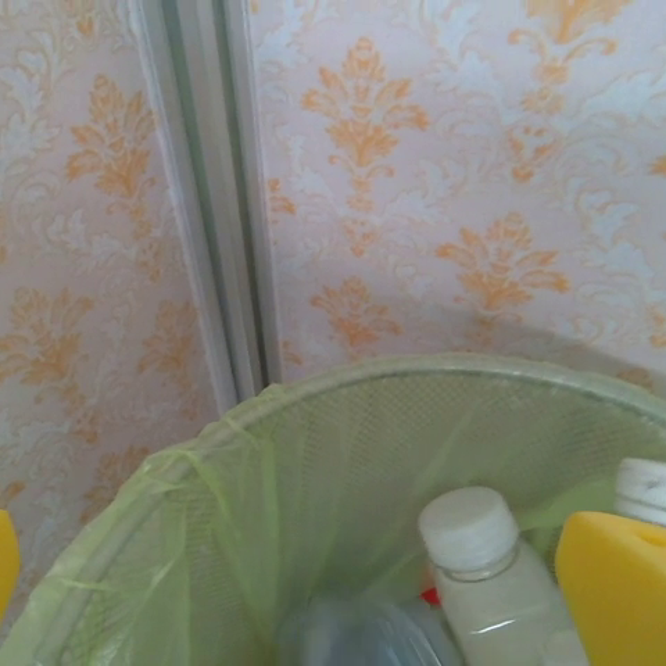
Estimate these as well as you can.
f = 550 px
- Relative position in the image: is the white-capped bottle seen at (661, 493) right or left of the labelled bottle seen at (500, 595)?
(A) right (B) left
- A
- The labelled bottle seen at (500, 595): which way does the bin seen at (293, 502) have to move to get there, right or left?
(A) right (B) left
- A
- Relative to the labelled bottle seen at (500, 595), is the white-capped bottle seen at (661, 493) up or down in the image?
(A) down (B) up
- B
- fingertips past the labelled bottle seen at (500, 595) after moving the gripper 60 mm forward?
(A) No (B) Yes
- A
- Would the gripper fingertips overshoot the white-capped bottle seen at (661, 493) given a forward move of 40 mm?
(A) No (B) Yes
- A
